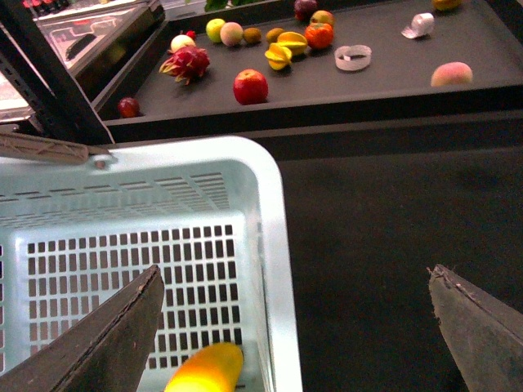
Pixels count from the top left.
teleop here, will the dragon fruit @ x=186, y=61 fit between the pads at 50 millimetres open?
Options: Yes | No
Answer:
No
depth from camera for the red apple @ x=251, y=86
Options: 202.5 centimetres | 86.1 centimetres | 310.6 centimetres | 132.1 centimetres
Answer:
86.1 centimetres
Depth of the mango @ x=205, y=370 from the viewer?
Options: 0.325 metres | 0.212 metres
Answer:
0.325 metres
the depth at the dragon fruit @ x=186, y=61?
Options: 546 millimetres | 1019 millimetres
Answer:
1019 millimetres
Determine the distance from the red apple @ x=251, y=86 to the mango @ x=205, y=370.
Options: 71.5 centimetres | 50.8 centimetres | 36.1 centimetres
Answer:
71.5 centimetres
